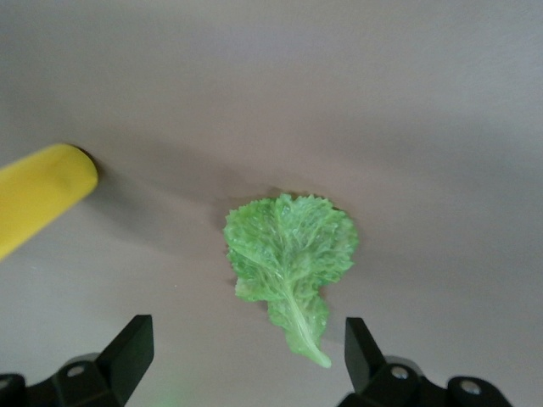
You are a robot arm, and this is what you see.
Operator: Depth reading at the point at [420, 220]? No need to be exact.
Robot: Approximately 27 centimetres
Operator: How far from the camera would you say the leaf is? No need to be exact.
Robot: Approximately 27 centimetres
